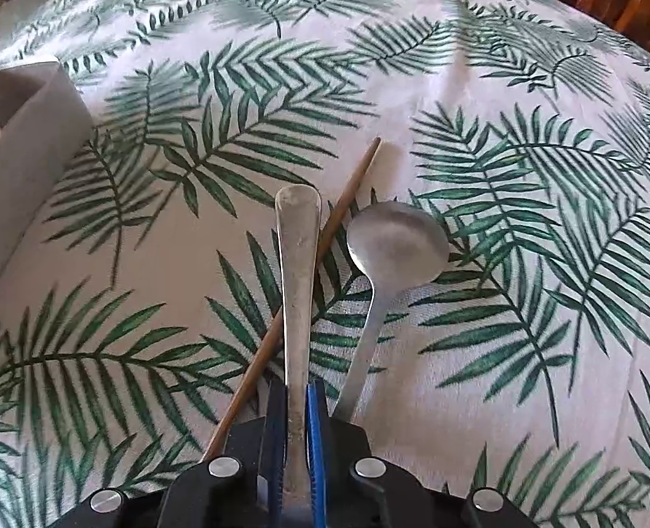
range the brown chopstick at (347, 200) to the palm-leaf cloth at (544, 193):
11 cm
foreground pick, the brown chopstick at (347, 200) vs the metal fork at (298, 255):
the metal fork
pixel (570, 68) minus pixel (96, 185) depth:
7 cm
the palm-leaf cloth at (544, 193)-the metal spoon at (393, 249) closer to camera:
the metal spoon
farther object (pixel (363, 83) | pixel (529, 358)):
pixel (363, 83)
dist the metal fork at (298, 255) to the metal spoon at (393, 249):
4 cm
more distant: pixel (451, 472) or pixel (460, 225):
pixel (460, 225)
